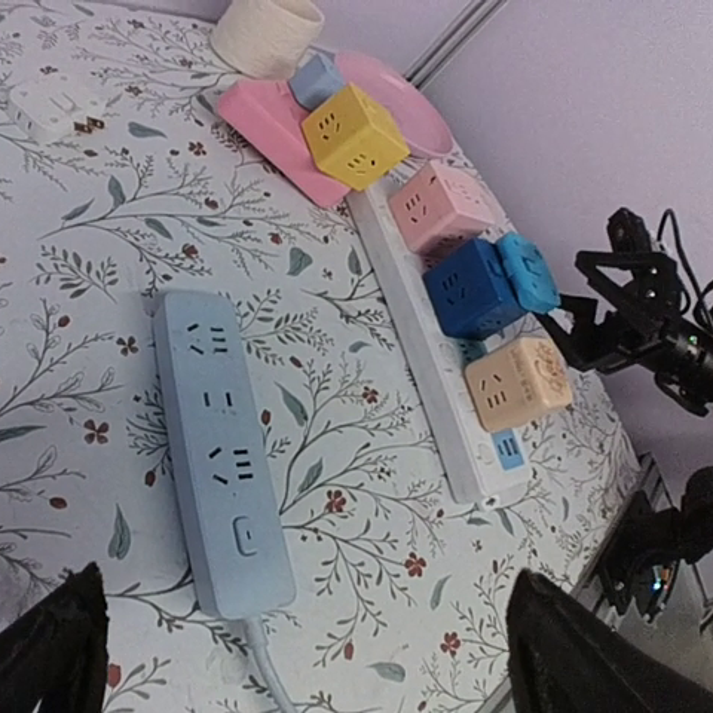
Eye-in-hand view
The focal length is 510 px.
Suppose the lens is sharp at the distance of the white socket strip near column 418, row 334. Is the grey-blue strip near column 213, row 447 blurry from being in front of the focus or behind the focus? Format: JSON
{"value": "in front of the focus"}
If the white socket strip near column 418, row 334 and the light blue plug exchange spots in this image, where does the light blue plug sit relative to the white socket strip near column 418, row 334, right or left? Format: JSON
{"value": "left"}
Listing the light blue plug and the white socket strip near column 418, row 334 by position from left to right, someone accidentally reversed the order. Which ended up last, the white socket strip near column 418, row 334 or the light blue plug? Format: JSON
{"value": "the white socket strip"}
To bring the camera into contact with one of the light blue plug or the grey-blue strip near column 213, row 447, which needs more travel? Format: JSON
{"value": "the light blue plug"}
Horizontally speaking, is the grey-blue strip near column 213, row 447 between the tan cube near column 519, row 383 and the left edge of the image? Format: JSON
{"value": "yes"}
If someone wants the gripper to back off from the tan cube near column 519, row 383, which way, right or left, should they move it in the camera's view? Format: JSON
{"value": "left"}
